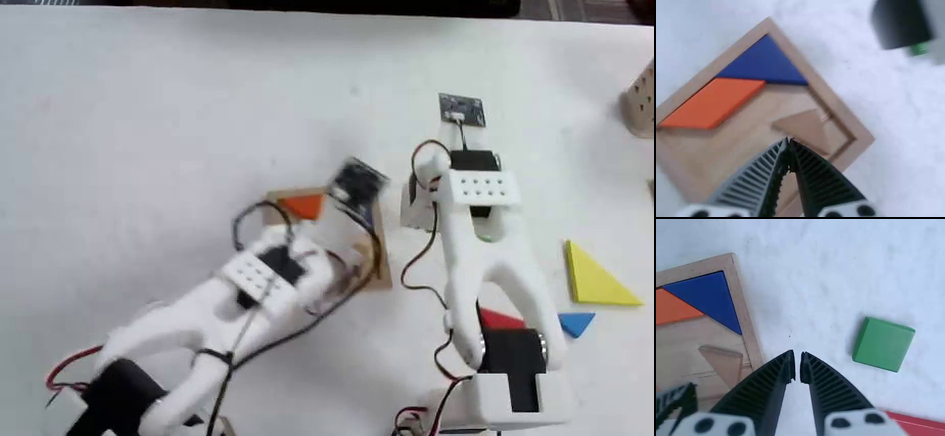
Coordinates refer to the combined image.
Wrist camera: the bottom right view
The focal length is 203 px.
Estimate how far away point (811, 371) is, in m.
0.112
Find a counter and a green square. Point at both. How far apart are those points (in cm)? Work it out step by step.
Counter: pixel (836, 264), depth ≈ 14.5 cm
Green square: pixel (883, 344), depth ≈ 15.1 cm
Offset across the image ≈ 6.7 cm
Depth offset = 15.1 − 14.5 = 0.6 cm
Total distance = √(offset across the image² + depth offset²) = √(6.7² + 0.6²) = 6.7 cm
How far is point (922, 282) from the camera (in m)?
0.145
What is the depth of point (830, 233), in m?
0.139
